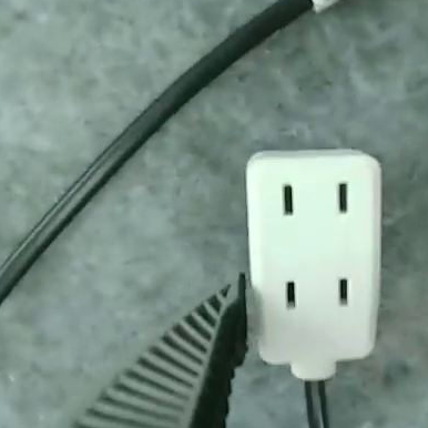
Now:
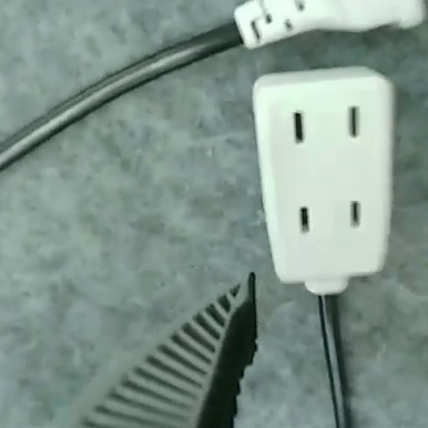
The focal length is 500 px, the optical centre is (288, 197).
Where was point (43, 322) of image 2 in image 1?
hidden
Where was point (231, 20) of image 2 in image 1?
out of view
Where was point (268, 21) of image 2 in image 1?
out of view
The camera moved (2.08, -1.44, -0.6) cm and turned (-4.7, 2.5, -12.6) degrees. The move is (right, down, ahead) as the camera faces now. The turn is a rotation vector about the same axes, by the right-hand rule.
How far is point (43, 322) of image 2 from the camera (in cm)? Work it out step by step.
Match in image 1: hidden, so can't triangulate
Depth ≈ 15.2 cm
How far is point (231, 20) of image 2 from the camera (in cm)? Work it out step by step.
Match in image 1: out of view, so can't triangulate
Depth ≈ 11.8 cm
